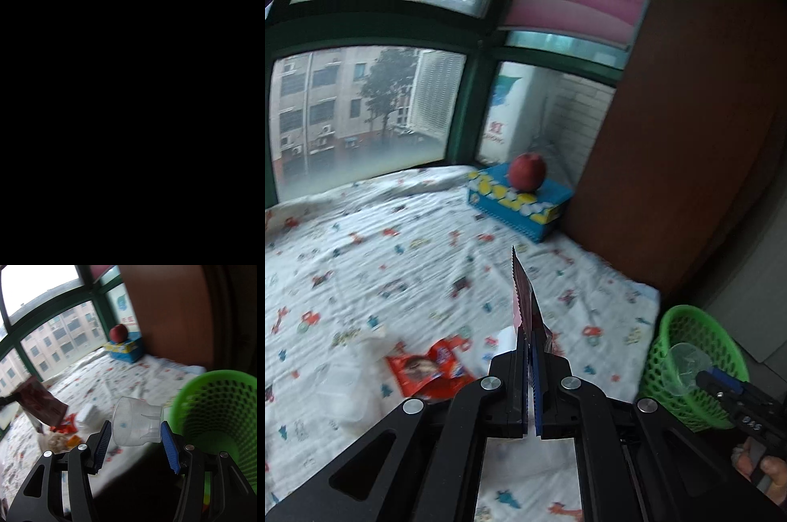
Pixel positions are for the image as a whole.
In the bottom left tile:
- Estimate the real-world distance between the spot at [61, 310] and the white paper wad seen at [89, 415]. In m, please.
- 0.713 meters.
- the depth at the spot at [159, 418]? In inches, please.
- 4.9 inches.
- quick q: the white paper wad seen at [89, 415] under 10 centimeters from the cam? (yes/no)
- No.
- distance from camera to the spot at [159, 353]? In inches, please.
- 17.1 inches.
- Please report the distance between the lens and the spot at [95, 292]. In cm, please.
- 59.5 centimeters.
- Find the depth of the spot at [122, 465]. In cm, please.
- 20.4 centimeters.
